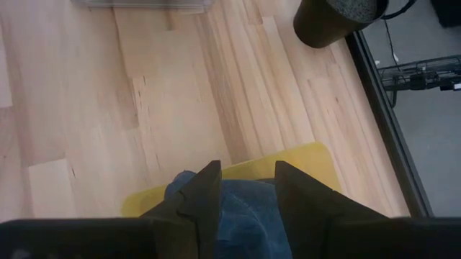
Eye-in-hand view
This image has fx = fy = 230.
Quick check: is the hand left or right of the yellow tray near <302, 162> in the frame? Answer: left
Relative to the blue hat near <241, 208>, is the yellow tray near <302, 162> closer to or farther from the camera? Answer: farther
To be placed on the blue hat near <241, 208>, does the yellow tray near <302, 162> have to go down or up in the frame? Answer: down
